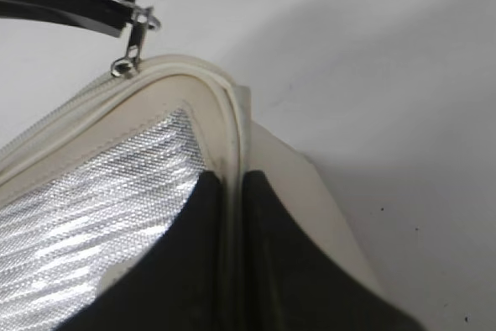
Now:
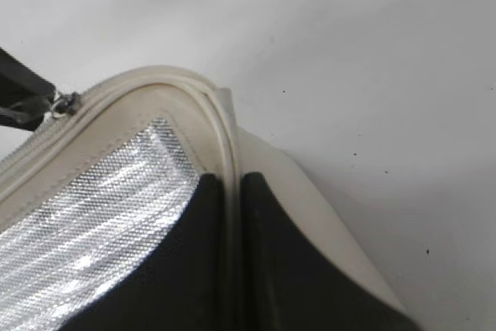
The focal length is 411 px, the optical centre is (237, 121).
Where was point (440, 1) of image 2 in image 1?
[443, 32]
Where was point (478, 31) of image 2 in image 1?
[484, 61]
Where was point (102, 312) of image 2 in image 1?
on the gripper
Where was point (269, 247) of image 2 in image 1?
on the gripper
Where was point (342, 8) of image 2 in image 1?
[345, 41]
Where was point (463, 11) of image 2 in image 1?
[468, 42]
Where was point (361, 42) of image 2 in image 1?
[365, 74]
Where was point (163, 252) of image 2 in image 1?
on the gripper
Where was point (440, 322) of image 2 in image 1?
out of view
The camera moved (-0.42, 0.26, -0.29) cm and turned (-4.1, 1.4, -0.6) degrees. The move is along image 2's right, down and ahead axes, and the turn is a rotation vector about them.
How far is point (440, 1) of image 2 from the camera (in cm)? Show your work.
In image 1: (443, 32)
Lens distortion: small
Corrected for the turn = (443, 32) rotated by (4.1, -1.4, 0.6) degrees = (435, 4)
Shift in x = 435 - 440 = -5 px, too small to triangulate
Estimated depth ≈ 25.3 cm
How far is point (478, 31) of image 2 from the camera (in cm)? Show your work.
In image 1: (484, 61)
Lens distortion: small
Corrected for the turn = (484, 61) rotated by (4.1, -1.4, 0.6) degrees = (474, 34)
Shift in x = 474 - 478 = -4 px, too small to triangulate
Estimated depth ≈ 23.9 cm
